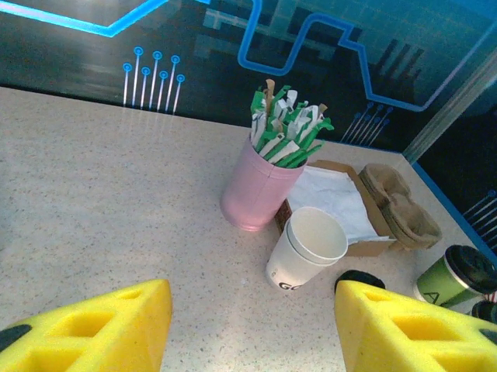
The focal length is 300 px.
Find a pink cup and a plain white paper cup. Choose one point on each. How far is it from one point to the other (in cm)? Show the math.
Pink cup: pixel (259, 186), depth ≈ 46.6 cm
Plain white paper cup: pixel (289, 269), depth ≈ 42.4 cm
Difference in the image plane ≈ 12.3 cm
Depth difference = 46.6 − 42.4 = 4.2 cm
Straight-line distance = √(difference in the image plane² + depth difference²) = √(12.3² + 4.2²) = 13.0 cm
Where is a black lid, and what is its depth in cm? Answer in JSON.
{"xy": [468, 263], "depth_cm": 48.5}
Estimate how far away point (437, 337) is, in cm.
6.6
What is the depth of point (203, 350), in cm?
38.0
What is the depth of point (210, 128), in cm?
72.0
